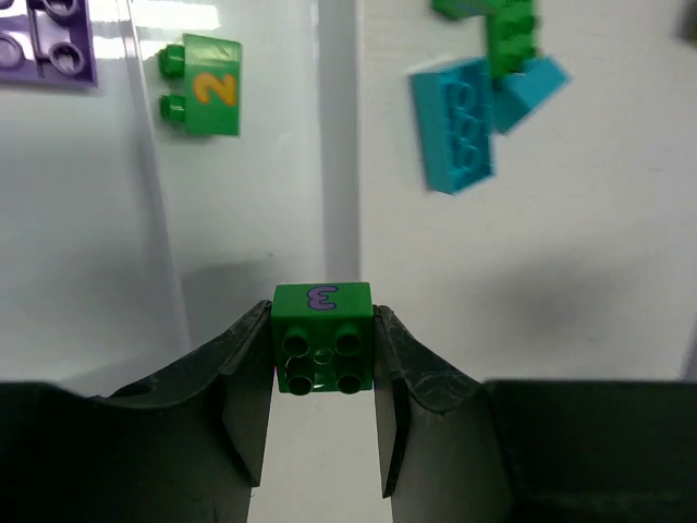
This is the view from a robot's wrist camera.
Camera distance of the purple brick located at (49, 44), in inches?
5.2 inches.
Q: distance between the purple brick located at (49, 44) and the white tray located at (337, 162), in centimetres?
12.2 centimetres.
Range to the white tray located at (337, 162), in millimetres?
214 millimetres.
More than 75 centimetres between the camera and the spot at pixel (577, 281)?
No.
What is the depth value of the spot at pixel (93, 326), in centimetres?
18.2 centimetres.
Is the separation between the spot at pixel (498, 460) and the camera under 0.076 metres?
Yes.
